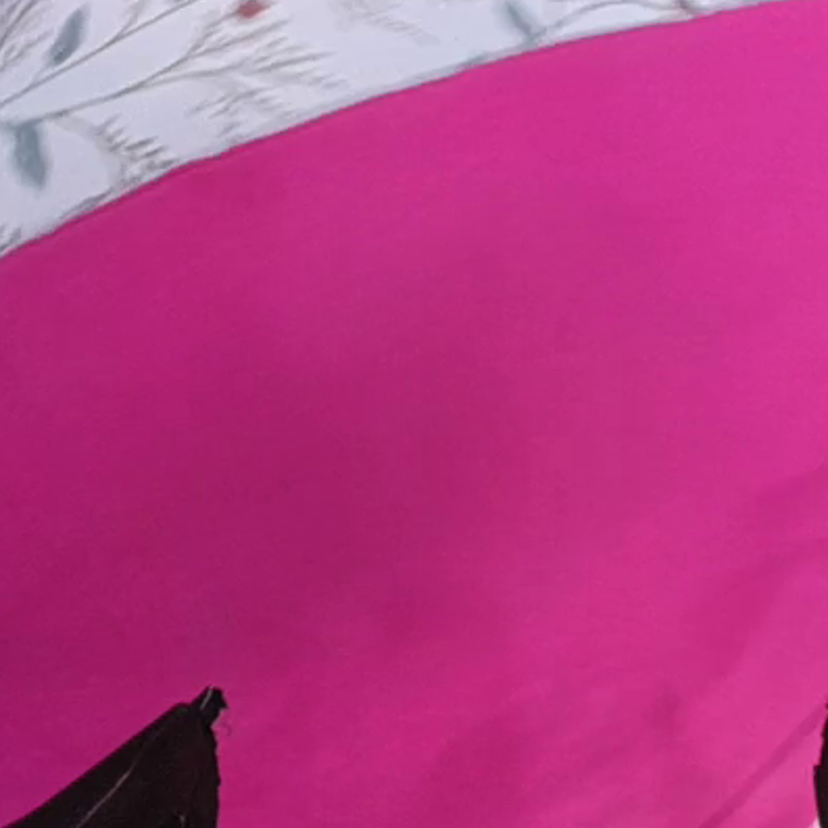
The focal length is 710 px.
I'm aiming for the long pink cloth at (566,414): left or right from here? right
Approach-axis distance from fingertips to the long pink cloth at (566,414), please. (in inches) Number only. 4.8
